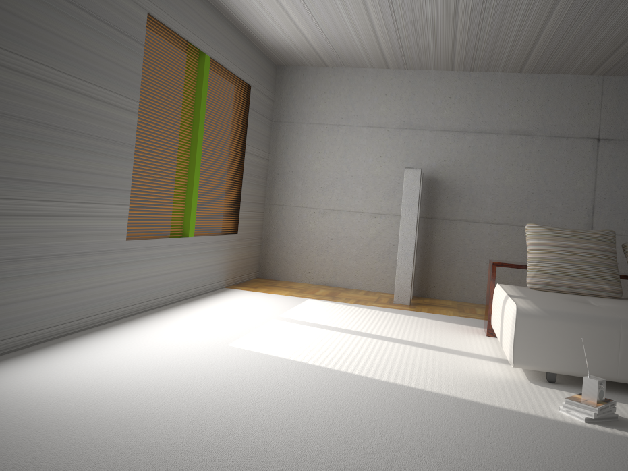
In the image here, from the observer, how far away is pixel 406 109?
326 inches

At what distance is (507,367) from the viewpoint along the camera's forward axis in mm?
4625

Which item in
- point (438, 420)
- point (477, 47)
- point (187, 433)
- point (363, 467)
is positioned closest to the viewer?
point (363, 467)

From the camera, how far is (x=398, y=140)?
27.3 feet

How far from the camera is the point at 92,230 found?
447 centimetres

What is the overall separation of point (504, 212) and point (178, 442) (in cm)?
637

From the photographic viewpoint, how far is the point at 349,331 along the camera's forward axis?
17.8 ft

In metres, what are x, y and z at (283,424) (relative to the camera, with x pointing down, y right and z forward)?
(0.92, -0.15, 2.98)

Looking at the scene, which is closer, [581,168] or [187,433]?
[187,433]

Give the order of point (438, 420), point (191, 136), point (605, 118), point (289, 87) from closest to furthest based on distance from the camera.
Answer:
point (438, 420), point (191, 136), point (605, 118), point (289, 87)

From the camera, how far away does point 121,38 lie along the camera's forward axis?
4559 mm

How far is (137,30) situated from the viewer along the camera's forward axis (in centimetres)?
478

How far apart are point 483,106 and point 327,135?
7.16 feet

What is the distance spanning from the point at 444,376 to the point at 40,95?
3256 millimetres

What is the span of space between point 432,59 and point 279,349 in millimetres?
4756

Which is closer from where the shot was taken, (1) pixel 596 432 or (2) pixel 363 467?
(2) pixel 363 467

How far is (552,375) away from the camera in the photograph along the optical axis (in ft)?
14.0

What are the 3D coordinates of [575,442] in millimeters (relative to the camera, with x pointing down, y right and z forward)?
(1045, 1320, 3120)

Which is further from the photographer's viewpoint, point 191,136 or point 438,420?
point 191,136

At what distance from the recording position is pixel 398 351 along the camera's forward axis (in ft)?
15.8

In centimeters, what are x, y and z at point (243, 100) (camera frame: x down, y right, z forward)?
(-175, -92, 760)

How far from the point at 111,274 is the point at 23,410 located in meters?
2.06

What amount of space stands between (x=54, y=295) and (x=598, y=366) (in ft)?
12.3
